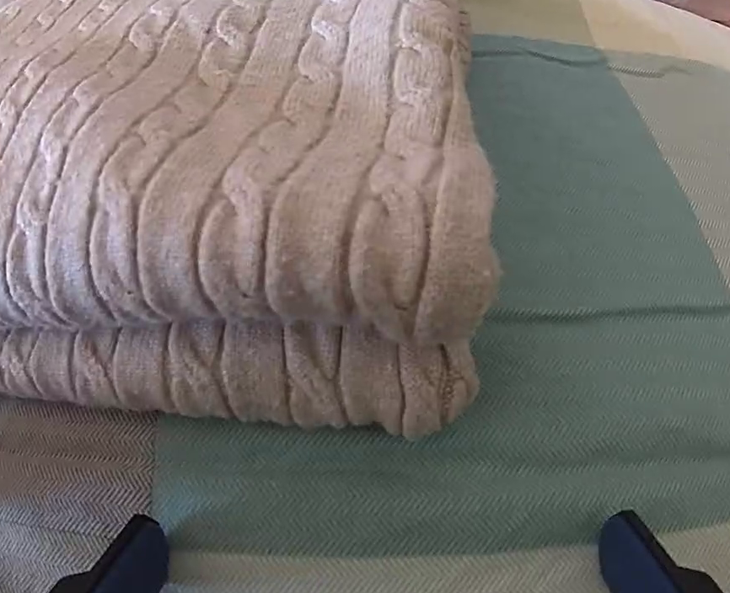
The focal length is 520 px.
**Question:** Find any bedspread. Give the pixel, then the depth in cm.
**Answer:** x=598, y=333, 13.9 centimetres

**Question:** I'd like the distance from the camera to the surface at x=118, y=557.
**Answer:** 8.6 centimetres

**Question:** Tell me how far into the scene the surface at x=490, y=389 sits, measured from the camera.
**Answer:** 13.0 centimetres

